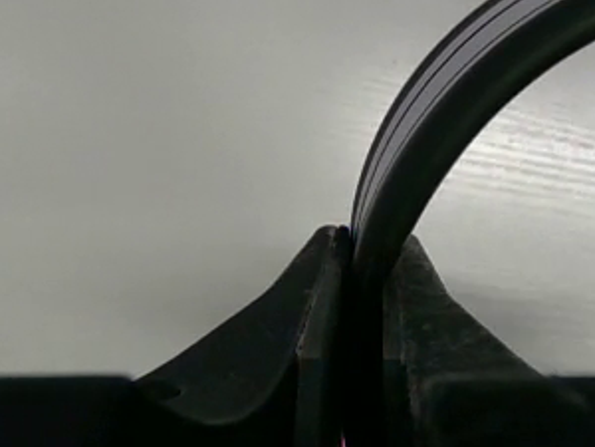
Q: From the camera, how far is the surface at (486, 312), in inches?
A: The camera is separated from the surface at (486, 312) by 12.6 inches.
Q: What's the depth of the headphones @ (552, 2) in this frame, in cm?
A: Measured from the camera, the headphones @ (552, 2) is 10.8 centimetres away.
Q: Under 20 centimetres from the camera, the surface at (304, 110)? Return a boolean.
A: false
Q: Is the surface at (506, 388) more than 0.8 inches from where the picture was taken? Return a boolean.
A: true
